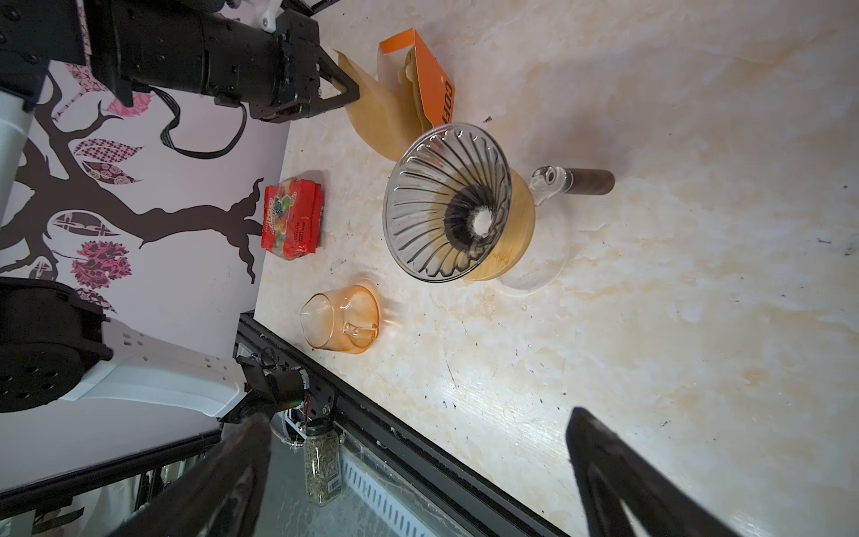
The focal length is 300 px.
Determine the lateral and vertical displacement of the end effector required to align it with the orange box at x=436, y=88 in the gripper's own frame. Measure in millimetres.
Move 31 mm right and 93 mm up to align with the orange box.

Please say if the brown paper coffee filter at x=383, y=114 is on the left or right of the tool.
The answer is left.

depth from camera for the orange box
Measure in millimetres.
About 399 mm from the camera.

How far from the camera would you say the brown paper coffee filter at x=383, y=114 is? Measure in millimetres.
357 mm, roughly.

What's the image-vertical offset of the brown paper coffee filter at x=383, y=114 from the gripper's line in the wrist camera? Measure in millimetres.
Around 66 mm up, I think.

